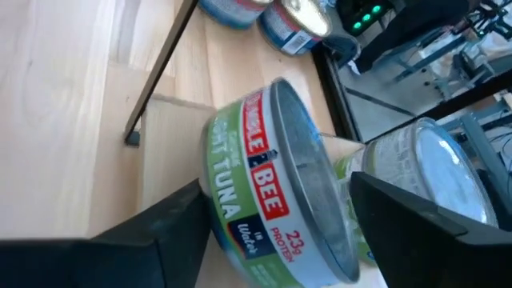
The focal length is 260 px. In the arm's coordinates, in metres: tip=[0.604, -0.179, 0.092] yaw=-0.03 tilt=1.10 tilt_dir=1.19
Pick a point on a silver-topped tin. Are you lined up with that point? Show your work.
Silver-topped tin: pixel (436, 163)
Going straight down, the gripper lands at: (199, 235)
Offset right in the picture ≈ 0.093 m
Offset up in the picture ≈ 0.030 m
Picture right, in the arm's axes = (cos(yaw), sin(yaw)) = (cos(-0.03), sin(-0.03)) = (1.000, -0.030)
Picture up, in the arm's axes = (-sin(yaw), cos(yaw)) = (0.030, 1.000)
Move = offset right × picture right + offset up × picture up = 0.093 × (1.000, -0.030) + 0.030 × (0.030, 1.000) = (0.094, 0.027) m
New position = tip + move = (0.604, -0.179) + (0.094, 0.027) = (0.698, -0.152) m
Distance to move = √(0.094² + 0.027²) = 0.098 m
Lined up (within 0.02 m)? 0.098 ≥ 0.02, so no
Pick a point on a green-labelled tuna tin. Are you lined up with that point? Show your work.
Green-labelled tuna tin: pixel (272, 192)
Going straight down, the gripper lands at: (199, 235)
Offset right in the picture ≈ -0.020 m (measured parallel to the ground, though from here the point appears right of the landing spot)
Offset up in the picture ≈ -0.016 m (measured parallel to the ground, though from here the point appears above the landing spot)
Picture right, in the arm's axes = (cos(yaw), sin(yaw)) = (cos(-0.03), sin(-0.03)) = (1.000, -0.030)
Picture up, in the arm's axes = (-sin(yaw), cos(yaw)) = (0.030, 1.000)
Move = offset right × picture right + offset up × picture up = -0.020 × (1.000, -0.030) + (-0.016) × (0.030, 1.000) = (-0.020, -0.015) m
New position = tip + move = (0.604, -0.179) + (-0.020, -0.015) = (0.584, -0.194) m
Distance to move = √((-0.020)² + (-0.015)²) = 0.025 m
Lined up (within 0.02 m)? 0.025 ≥ 0.02, so no
